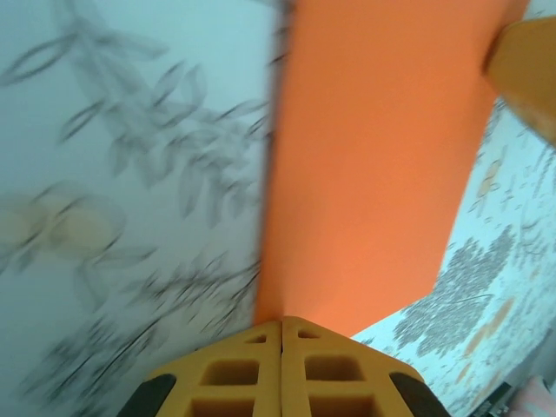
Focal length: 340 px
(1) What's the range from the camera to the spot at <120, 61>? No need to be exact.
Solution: 47mm
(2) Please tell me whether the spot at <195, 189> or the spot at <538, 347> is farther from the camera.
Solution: The spot at <538, 347>
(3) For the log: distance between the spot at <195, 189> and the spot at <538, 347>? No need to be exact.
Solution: 717mm
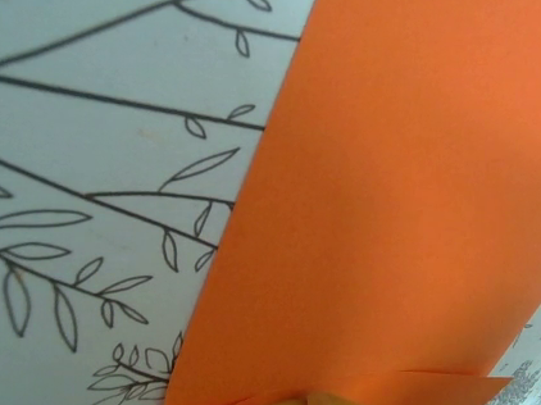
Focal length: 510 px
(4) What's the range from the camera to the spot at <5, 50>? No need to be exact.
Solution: 40mm
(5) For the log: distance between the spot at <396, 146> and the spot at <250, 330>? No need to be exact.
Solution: 33mm
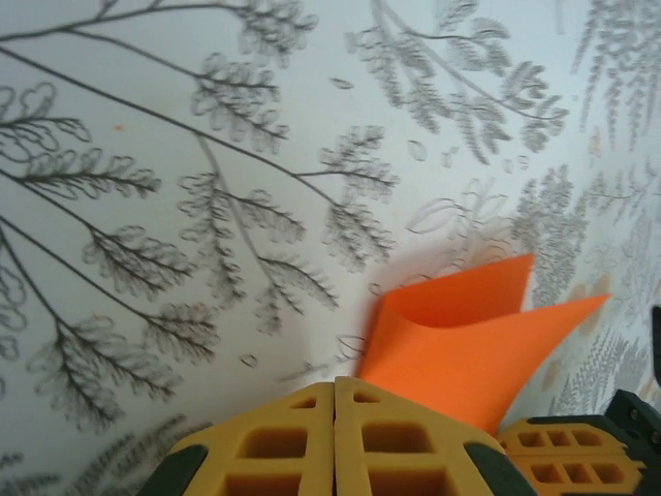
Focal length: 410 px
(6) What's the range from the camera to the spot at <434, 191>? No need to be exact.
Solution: 112mm
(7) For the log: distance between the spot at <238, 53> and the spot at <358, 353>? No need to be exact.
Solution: 78mm
